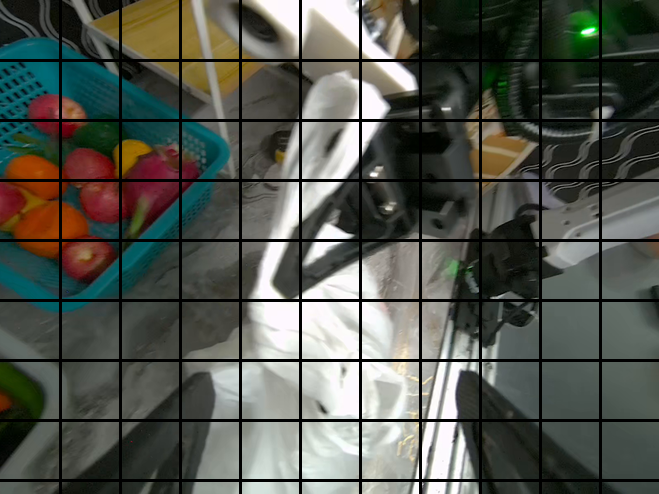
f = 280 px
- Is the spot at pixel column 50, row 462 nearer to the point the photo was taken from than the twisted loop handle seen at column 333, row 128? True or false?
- false
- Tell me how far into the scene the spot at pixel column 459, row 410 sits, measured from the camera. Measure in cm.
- 9.9 cm
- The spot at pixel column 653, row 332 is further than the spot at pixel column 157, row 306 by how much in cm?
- 13.2 cm
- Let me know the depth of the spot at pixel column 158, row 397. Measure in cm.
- 34.8 cm
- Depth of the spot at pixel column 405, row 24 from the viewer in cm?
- 16.0 cm
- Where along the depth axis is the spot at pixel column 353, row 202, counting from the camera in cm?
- 14.6 cm
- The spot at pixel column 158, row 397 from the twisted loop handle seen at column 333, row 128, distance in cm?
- 37.8 cm
